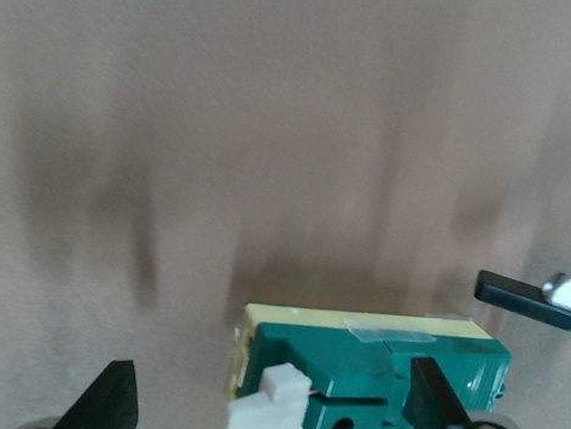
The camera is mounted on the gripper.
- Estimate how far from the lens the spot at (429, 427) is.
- 12.6 centimetres.
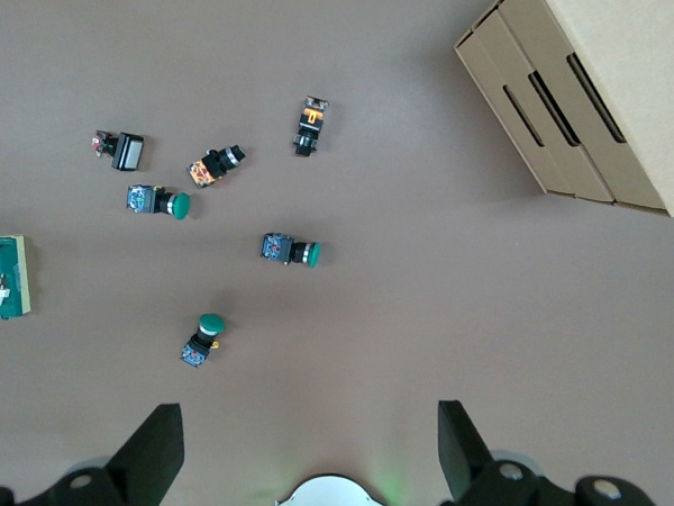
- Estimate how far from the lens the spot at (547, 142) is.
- 50.0 centimetres.
